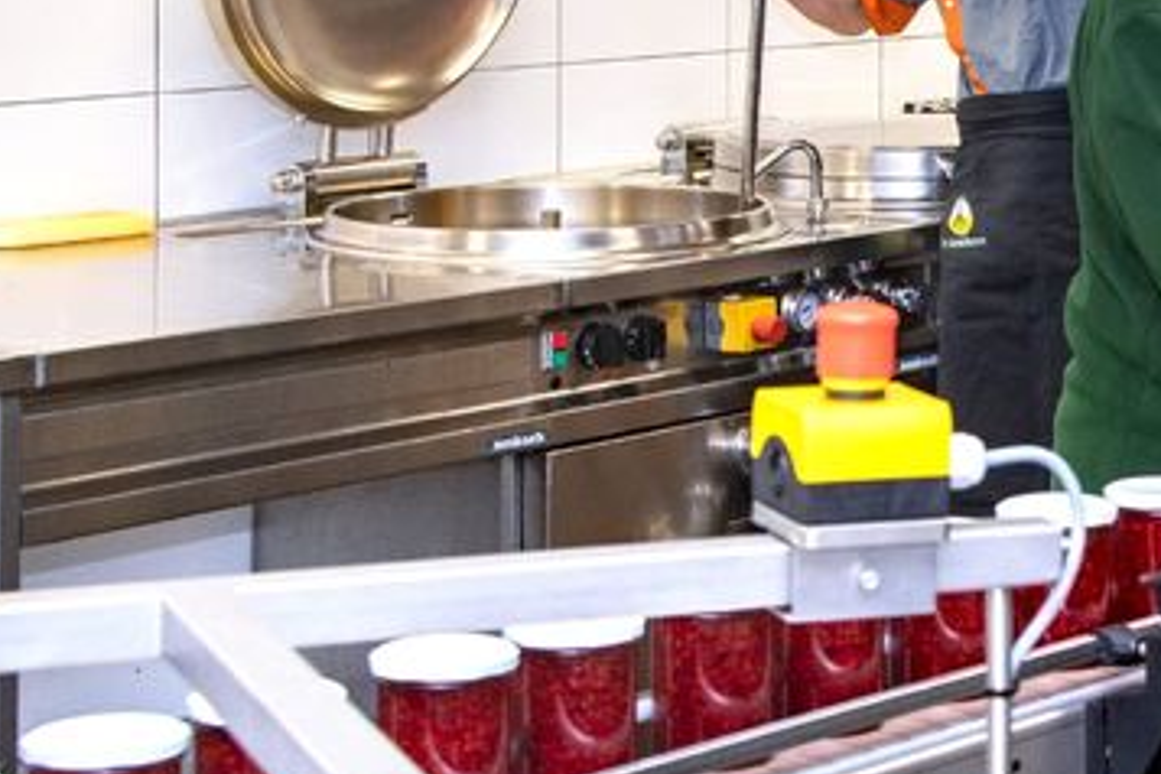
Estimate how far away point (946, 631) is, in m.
2.18
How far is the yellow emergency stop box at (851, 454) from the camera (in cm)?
161.8
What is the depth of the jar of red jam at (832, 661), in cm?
209.6
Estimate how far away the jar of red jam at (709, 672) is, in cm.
202.1
